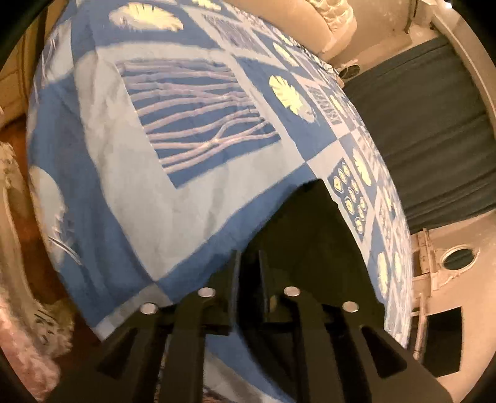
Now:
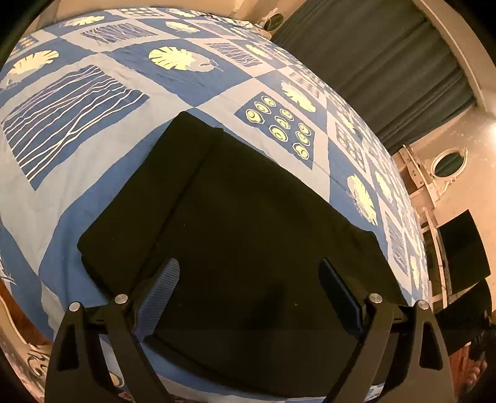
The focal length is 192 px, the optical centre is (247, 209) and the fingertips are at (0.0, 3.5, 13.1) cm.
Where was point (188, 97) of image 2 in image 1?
[301, 147]
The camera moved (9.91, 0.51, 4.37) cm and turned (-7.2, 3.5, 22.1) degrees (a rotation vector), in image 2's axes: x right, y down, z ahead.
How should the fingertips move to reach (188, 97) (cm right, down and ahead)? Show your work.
In image 1: (301, 147)
Lens distortion: too large to triangulate
Estimated depth ≈ 21.4 cm
Right of the camera ≈ -7.9 cm
Down from the camera ≈ -14.8 cm
Offset = (right, down, depth) - fingertips = (-7.9, -14.8, 21.4) - (0.0, 3.5, 13.1) = (-7.9, -18.3, 8.3) cm
Between the fingers? no
